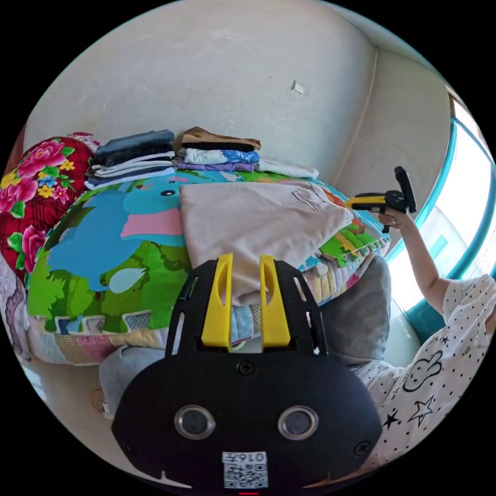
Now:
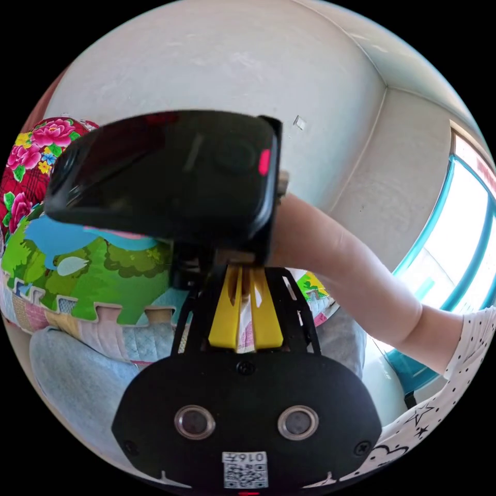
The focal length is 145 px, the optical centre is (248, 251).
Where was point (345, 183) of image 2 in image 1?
[352, 142]
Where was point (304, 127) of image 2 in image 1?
[303, 91]
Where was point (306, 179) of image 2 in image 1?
[312, 142]
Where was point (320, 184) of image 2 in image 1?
[326, 146]
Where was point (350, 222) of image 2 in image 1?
[361, 181]
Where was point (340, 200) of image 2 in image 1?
[348, 160]
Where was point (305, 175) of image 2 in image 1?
[311, 139]
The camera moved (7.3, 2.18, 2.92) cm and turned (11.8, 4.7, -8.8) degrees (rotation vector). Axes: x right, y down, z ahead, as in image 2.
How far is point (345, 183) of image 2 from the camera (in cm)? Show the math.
Match in image 1: (352, 142)
Lens distortion: too large to triangulate
Estimated depth ≈ 154.7 cm
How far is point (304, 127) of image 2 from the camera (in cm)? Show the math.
Match in image 1: (303, 91)
Lens distortion: too large to triangulate
Estimated depth ≈ 87.2 cm
